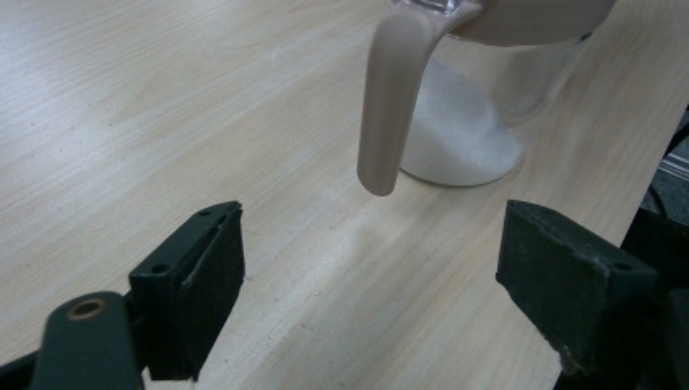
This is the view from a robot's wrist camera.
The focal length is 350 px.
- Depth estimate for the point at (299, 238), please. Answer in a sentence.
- The depth of the point at (299, 238) is 15.7 cm.
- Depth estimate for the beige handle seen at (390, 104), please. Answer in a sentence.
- The depth of the beige handle seen at (390, 104) is 10.9 cm.
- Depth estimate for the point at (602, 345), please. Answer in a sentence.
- The depth of the point at (602, 345) is 6.3 cm.
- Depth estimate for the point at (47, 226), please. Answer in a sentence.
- The depth of the point at (47, 226) is 15.9 cm.
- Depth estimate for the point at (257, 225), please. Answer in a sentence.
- The depth of the point at (257, 225) is 16.0 cm.
